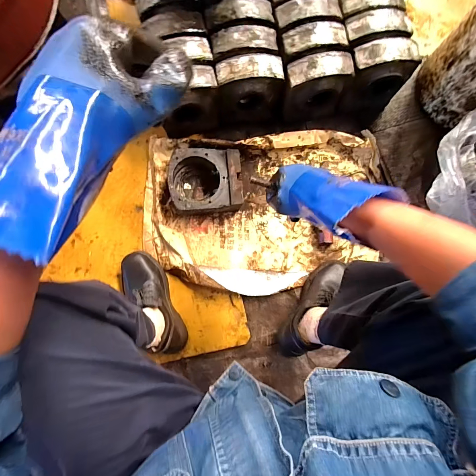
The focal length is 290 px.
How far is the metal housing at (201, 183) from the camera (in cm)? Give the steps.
Edge pixels: (167, 181), (243, 181)
True size ≈ 20.0 cm
Size in pixels = 243 - 167 = 76 px
Depth = focal length × true size / size in pixels = 290 × 20.0 / 76 = 76.3 cm
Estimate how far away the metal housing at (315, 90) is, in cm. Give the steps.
Edge pixels: (318, 52), (318, 118)
True size ≈ 17.4 cm
Size in pixels = 118 - 52 = 66 px
Depth = focal length × true size / size in pixels = 290 × 17.4 / 66 = 76.5 cm
